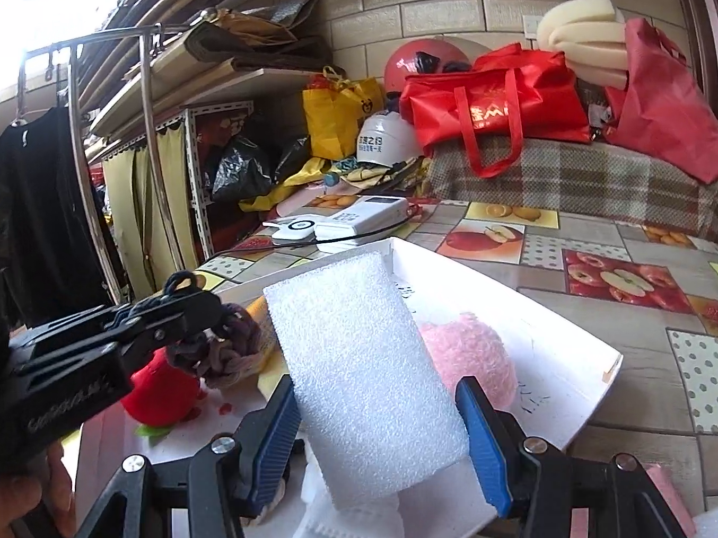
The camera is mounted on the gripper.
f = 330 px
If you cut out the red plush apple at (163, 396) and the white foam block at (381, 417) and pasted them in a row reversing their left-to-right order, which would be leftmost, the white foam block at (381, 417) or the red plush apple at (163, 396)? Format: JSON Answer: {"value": "the white foam block"}
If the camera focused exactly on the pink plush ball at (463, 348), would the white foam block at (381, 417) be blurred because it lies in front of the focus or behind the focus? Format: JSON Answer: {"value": "in front of the focus"}
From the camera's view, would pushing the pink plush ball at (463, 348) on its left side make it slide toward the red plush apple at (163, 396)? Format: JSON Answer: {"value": "no"}
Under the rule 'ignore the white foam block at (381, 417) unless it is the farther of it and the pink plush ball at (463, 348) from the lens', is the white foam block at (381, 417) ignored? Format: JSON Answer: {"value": "yes"}
